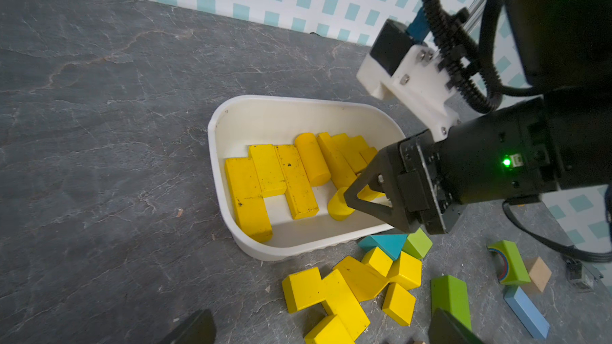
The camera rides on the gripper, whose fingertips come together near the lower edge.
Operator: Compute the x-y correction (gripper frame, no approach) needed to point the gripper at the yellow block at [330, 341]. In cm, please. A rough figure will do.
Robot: 1 to the right and 10 down
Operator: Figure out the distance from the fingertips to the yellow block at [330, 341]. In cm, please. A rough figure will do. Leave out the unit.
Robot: 12
